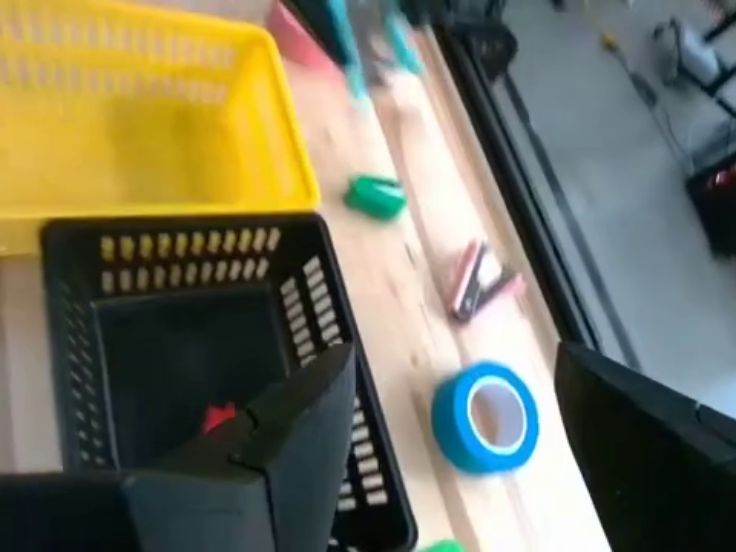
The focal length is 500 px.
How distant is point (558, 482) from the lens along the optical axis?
0.993ft

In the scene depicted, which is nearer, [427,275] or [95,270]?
[95,270]

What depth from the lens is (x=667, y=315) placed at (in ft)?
6.321

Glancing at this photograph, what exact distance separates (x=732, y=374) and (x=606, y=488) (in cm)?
241.1

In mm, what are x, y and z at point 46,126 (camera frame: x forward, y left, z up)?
(260, 159, 74)

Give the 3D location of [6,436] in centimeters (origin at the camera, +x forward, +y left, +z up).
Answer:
(20.2, 13.8, -6.2)

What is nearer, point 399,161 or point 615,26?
point 399,161

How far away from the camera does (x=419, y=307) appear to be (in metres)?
0.314

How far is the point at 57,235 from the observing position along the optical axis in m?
0.189

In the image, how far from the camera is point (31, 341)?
219 mm

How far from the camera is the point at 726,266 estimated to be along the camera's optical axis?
7.542 feet

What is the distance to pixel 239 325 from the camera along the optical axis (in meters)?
0.257

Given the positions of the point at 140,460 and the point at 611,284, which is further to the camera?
the point at 611,284

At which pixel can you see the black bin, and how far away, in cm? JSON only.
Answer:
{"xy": [207, 345], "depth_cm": 24.6}

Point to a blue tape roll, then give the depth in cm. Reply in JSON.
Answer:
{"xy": [486, 417], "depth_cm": 29.5}

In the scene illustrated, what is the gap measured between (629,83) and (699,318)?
1496mm

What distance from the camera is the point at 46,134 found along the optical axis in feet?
0.850

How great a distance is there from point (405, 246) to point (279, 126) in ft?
0.368

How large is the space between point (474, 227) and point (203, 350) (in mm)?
212
